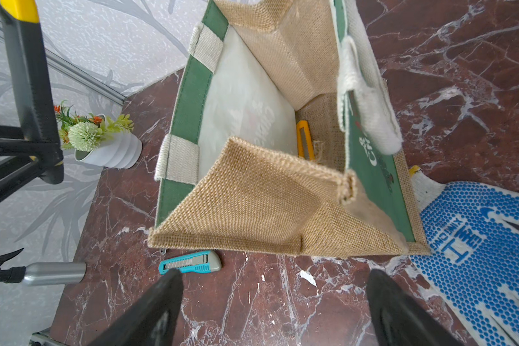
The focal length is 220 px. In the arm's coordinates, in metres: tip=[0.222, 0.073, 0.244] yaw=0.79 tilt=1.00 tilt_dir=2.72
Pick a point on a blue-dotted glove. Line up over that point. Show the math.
Blue-dotted glove: pixel (514, 290)
Where the gripper would land: (361, 270)
Offset right in the image ≈ 0.142 m
Offset up in the image ≈ -0.016 m
Image right, in the arm's axes = (cos(yaw), sin(yaw)) = (cos(0.79), sin(0.79)) = (0.704, 0.710)
Image up, in the arm's axes = (-sin(yaw), cos(yaw)) = (-0.710, 0.704)
Move = offset right × image right + offset up × image up = 0.142 × (0.704, 0.710) + (-0.016) × (-0.710, 0.704) = (0.111, 0.090) m
New position = tip + move = (0.222, 0.073) + (0.111, 0.090) = (0.333, 0.163) m
Distance to move = √(0.111² + 0.090²) = 0.143 m
Already lined up (within 0.02 m)? 0.143 ≥ 0.02, so no
